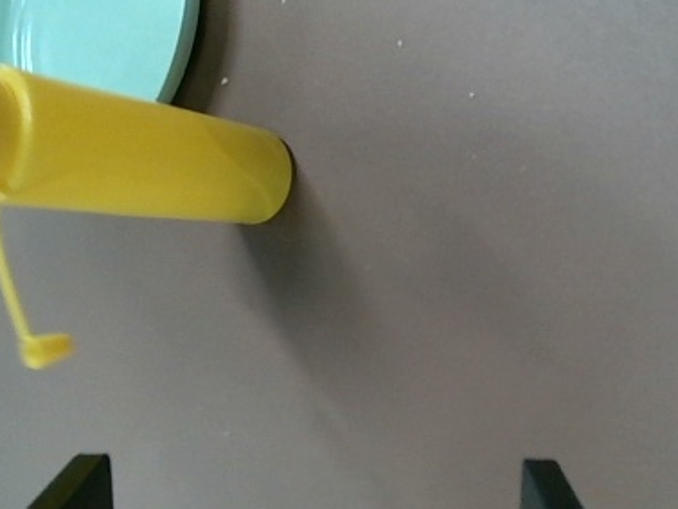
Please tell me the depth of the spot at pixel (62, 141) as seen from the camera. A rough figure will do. I'd estimate 23 centimeters.
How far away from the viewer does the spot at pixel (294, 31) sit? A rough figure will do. Its depth is about 33 centimeters.
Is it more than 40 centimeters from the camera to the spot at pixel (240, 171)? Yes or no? No
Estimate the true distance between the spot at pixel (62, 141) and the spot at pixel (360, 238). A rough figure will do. The distance is about 13 centimeters.
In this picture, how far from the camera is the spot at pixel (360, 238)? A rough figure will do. The camera is 31 centimeters from the spot at pixel (360, 238).
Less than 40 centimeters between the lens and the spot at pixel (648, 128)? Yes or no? Yes
